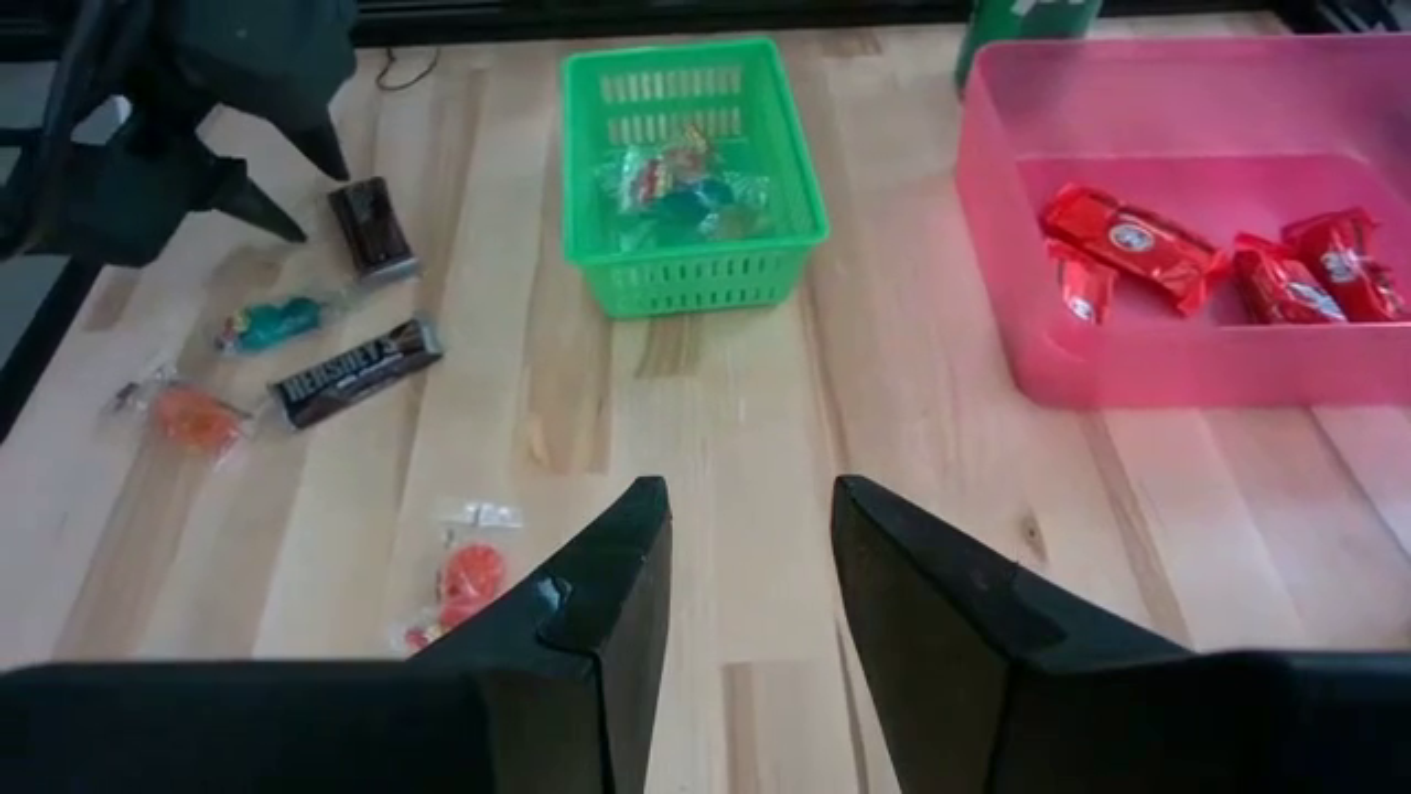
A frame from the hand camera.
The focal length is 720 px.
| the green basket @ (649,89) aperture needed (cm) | 11.2 |
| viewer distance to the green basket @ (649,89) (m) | 0.392 |
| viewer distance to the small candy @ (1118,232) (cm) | 35.2 |
